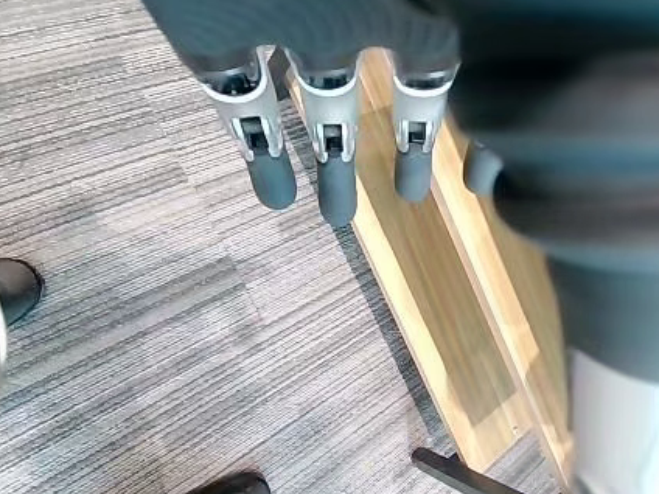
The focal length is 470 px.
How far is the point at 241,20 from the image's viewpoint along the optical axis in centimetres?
7.8

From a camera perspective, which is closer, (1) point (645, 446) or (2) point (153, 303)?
(1) point (645, 446)

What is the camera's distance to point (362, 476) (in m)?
0.61

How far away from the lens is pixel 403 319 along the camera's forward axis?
552 mm

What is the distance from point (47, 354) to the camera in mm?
494

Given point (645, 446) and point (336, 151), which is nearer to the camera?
point (645, 446)

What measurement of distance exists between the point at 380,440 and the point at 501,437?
16.2 centimetres

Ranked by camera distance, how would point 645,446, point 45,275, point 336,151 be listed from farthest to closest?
point 45,275 → point 336,151 → point 645,446

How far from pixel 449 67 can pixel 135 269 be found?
490 millimetres

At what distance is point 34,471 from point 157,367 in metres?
0.14

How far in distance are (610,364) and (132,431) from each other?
0.55 meters

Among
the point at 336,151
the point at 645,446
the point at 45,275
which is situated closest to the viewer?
the point at 645,446

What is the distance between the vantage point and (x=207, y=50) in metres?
0.09

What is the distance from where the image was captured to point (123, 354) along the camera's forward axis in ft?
1.70

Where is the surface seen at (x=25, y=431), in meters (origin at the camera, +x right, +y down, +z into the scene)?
(-0.298, 0.182, 0.480)

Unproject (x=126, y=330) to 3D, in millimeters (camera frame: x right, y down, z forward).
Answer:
(-218, 91, 524)

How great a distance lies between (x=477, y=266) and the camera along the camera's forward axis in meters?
0.39

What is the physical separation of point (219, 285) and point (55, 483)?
25.6cm

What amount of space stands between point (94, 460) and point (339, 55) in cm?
54.4

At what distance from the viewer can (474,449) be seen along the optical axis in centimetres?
56.9

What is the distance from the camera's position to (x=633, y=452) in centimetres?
5.8

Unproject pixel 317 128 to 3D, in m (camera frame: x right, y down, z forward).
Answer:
(-0.003, -0.035, 0.140)

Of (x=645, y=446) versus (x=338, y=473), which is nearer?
(x=645, y=446)
